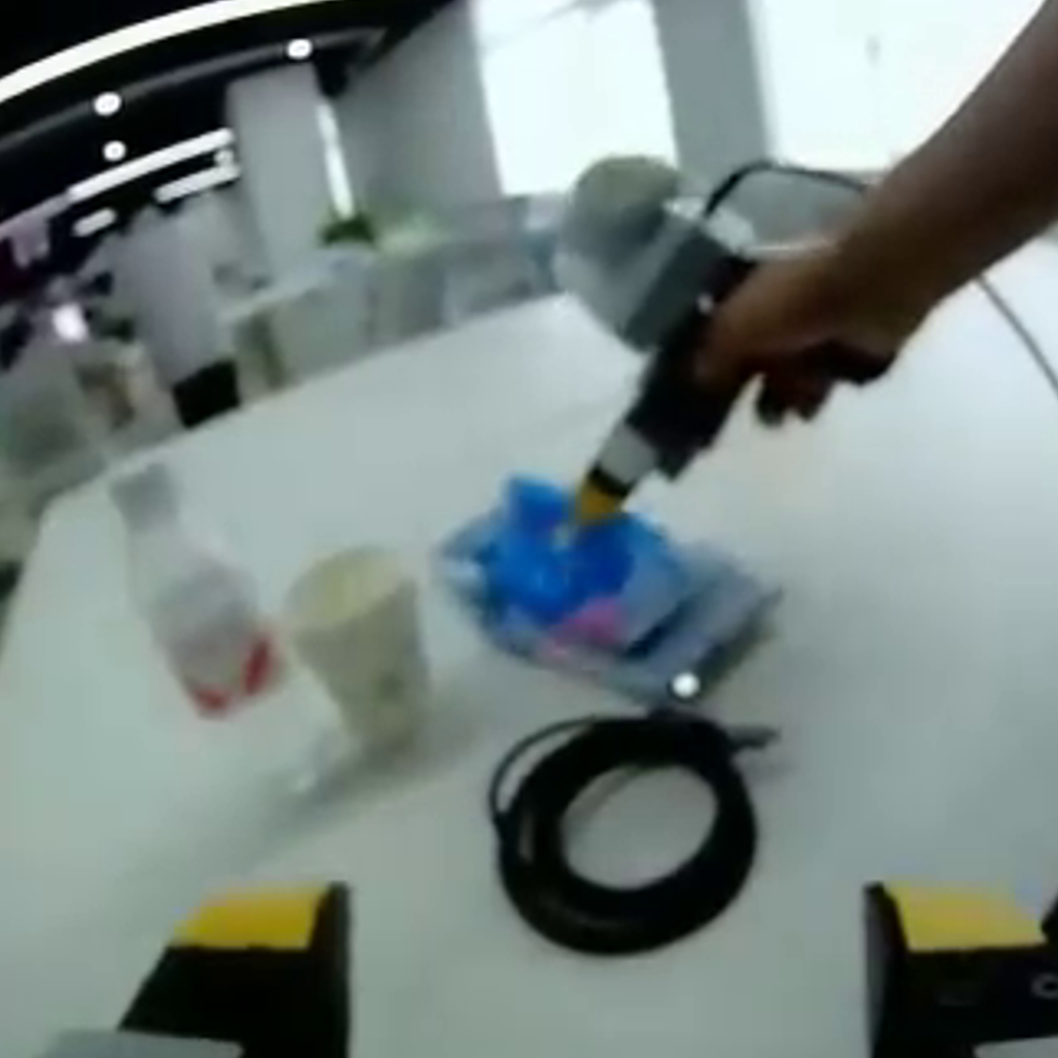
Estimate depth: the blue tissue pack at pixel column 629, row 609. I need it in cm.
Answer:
The range from the camera to the blue tissue pack at pixel column 629, row 609 is 35.0 centimetres.
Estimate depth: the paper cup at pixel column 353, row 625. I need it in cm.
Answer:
The range from the camera to the paper cup at pixel column 353, row 625 is 29.1 centimetres.
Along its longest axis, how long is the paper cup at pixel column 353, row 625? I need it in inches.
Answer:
At full length, the paper cup at pixel column 353, row 625 measures close to 3.5 inches.
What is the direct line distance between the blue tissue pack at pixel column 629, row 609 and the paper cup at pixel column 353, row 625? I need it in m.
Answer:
The vector from the blue tissue pack at pixel column 629, row 609 to the paper cup at pixel column 353, row 625 has a length of 0.135 metres.
